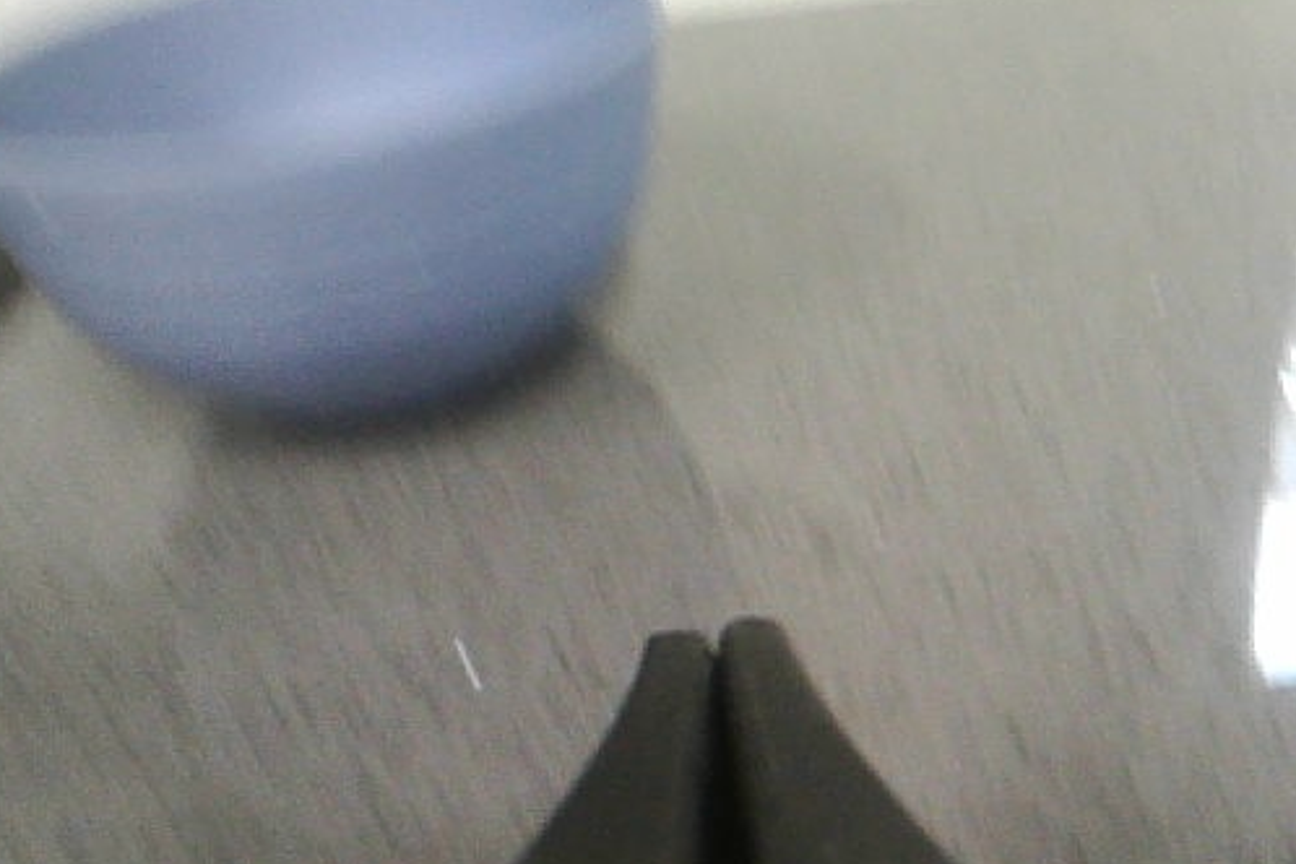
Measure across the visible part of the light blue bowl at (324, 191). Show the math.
True size ≈ 12.2 cm
Edges: (3, 239), (646, 141)
Size in pixels = √((646 - 3)² + (239 - 141)²) = 650 px
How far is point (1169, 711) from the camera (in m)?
0.188
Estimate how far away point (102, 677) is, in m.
0.218
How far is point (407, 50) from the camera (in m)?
0.355
